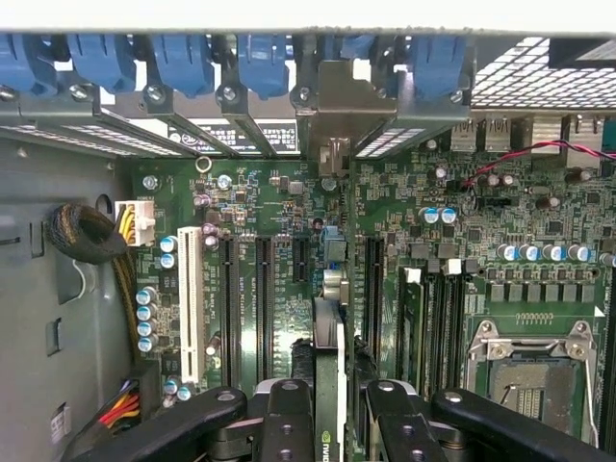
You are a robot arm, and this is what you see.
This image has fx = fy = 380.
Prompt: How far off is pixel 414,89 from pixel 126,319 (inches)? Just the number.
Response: 7.7

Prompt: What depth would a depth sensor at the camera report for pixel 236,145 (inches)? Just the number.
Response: 6.7

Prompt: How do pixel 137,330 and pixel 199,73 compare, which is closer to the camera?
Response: pixel 199,73

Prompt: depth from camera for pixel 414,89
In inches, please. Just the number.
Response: 3.9

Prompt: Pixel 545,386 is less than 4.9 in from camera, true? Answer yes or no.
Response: no

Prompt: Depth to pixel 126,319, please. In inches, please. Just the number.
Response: 8.5

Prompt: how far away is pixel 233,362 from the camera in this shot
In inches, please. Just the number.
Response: 8.6

